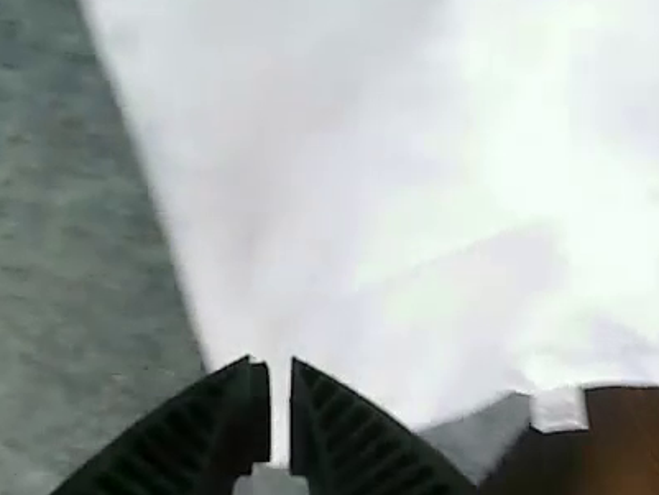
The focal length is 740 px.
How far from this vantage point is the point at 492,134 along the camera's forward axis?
0.206m

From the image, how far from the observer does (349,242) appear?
21.7 centimetres

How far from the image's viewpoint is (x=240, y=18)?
199 mm

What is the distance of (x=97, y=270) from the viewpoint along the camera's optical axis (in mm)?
231

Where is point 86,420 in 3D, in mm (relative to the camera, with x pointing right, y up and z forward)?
(-82, -58, 250)

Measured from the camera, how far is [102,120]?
0.215m

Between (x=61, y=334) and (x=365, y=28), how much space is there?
0.134 meters

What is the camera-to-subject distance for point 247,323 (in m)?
0.227

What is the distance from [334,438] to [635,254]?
0.135 m

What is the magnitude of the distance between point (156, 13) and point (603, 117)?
12.2 cm

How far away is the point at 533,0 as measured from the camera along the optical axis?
19.4 cm

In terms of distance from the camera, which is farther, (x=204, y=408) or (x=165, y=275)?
(x=165, y=275)

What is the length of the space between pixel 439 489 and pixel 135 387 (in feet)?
0.547

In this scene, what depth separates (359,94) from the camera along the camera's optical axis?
204mm

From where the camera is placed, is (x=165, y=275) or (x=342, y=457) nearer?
(x=342, y=457)

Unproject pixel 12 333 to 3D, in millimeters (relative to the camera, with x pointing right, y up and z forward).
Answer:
(-102, -28, 239)

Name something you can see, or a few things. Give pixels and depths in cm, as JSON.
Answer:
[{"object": "white shirt", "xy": [464, 161], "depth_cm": 20.8}]

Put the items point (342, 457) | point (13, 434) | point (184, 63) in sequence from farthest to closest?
point (13, 434)
point (184, 63)
point (342, 457)
